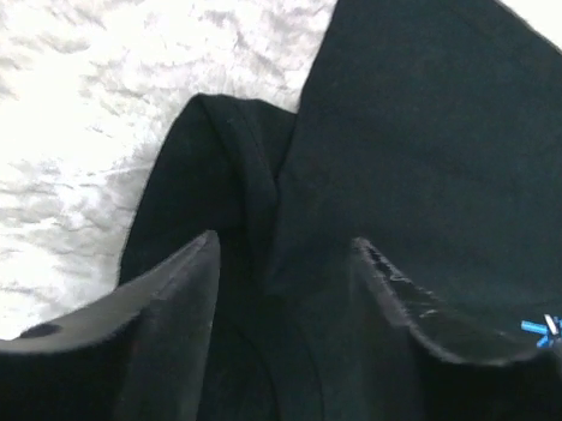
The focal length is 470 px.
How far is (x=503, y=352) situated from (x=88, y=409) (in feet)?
0.183

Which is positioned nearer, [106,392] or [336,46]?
[106,392]

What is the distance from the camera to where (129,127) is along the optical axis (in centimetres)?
20.1

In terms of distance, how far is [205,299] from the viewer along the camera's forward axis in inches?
5.11

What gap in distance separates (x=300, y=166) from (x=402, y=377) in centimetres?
15.7

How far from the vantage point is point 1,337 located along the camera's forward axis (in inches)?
7.56

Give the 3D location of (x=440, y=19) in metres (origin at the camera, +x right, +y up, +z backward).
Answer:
(0.085, 0.102, -0.244)

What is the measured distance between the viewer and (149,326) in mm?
86

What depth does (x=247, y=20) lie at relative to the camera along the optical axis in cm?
21.3

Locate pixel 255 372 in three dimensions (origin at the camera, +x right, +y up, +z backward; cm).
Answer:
(-1.2, -7.5, -22.3)

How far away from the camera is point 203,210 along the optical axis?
0.691ft

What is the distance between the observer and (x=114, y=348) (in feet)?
0.234

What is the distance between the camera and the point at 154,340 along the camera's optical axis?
3.49 inches

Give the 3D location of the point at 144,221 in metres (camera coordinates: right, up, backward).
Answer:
(-0.058, -0.004, -0.204)

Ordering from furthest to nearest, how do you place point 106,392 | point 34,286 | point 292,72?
point 292,72, point 34,286, point 106,392

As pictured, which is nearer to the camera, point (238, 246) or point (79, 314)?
point (79, 314)

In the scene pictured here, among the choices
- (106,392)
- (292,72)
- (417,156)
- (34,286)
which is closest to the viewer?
(106,392)

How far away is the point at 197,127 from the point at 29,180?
0.070 m

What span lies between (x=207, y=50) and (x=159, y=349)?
15.3 cm

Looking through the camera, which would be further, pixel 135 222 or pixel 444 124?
pixel 444 124

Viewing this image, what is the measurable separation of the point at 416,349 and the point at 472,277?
0.209 meters

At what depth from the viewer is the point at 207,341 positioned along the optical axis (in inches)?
5.27

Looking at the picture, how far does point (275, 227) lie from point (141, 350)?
13.7 centimetres
